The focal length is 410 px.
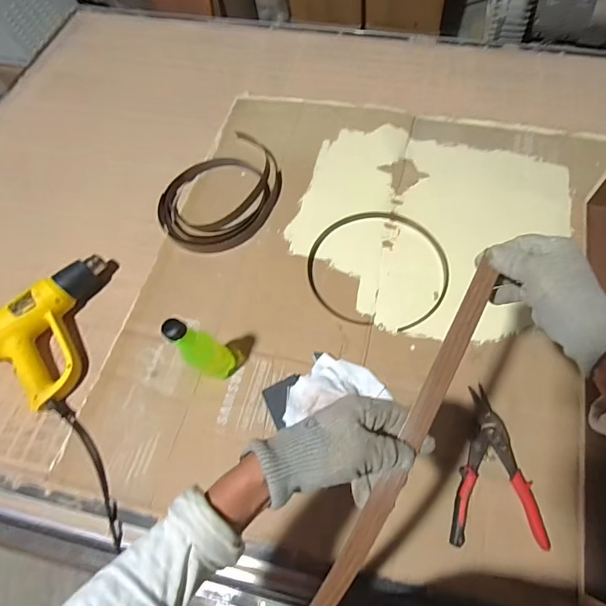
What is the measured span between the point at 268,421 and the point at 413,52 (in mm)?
1010

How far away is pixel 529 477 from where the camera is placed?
2.025 feet

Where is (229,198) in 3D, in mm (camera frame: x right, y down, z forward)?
(-156, -229, 903)

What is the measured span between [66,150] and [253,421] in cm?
80.0

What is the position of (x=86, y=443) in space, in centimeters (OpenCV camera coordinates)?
(-35.6, 23.2, 74.5)

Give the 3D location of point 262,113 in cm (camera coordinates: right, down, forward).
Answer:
(-9.6, -46.8, 99.8)

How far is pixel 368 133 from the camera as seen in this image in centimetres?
92.9

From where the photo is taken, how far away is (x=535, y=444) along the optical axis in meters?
0.634

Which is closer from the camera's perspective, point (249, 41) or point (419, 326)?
point (419, 326)

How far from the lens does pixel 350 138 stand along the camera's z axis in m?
0.932

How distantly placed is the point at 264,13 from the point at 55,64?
1262 millimetres

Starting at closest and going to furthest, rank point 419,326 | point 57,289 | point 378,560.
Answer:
point 378,560 → point 419,326 → point 57,289

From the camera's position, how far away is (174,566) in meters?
0.320

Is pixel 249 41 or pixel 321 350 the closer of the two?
pixel 321 350

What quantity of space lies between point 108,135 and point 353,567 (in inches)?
41.07

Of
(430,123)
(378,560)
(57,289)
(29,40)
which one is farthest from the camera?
(29,40)

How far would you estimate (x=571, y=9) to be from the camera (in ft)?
4.465

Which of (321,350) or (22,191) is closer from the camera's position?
(321,350)

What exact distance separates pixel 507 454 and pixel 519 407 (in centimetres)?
8.4

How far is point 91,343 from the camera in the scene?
826mm

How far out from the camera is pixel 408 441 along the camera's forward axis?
377 mm

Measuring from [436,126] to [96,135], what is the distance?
820mm

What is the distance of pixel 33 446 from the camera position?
766 millimetres
